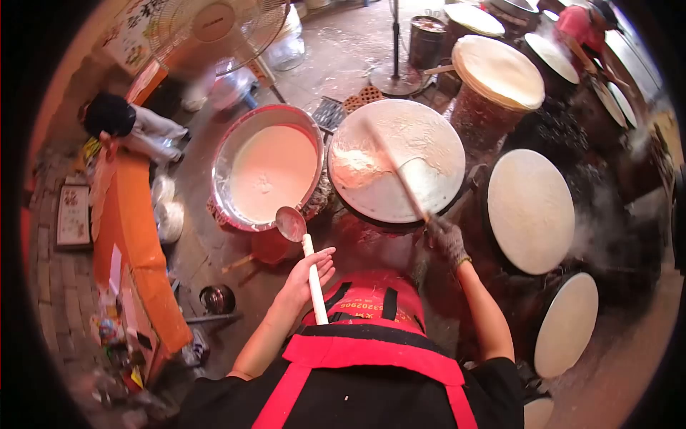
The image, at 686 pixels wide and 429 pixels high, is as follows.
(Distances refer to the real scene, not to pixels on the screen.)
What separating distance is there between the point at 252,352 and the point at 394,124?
649 mm

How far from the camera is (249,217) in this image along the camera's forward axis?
834 millimetres

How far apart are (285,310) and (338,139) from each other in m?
0.464

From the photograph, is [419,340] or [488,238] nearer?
[419,340]

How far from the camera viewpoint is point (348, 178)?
56.4 centimetres

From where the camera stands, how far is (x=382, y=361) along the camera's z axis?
211 mm

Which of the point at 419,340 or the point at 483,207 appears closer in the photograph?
the point at 419,340

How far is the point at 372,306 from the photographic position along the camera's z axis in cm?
44.7

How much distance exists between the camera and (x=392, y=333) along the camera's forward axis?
0.912 feet

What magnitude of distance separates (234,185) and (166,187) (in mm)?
1313

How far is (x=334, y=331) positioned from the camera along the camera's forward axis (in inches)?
10.70

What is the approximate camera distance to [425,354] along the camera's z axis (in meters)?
0.238

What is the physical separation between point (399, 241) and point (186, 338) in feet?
4.444

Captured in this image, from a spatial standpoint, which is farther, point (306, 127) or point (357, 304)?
point (306, 127)

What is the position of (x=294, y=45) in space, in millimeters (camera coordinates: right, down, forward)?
(-572, -1623, 1503)

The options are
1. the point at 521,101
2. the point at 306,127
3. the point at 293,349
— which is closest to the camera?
the point at 293,349

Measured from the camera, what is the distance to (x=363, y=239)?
4.456ft

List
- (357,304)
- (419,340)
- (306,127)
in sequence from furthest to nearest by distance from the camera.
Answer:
(306,127), (357,304), (419,340)

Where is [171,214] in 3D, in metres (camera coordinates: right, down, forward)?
(-1.576, -0.050, 1.395)

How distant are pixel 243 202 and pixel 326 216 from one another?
611 millimetres

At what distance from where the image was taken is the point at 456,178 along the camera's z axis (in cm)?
53.3

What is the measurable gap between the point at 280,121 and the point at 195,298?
1.616m

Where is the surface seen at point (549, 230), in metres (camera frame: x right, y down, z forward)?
(0.571, 0.031, 0.462)
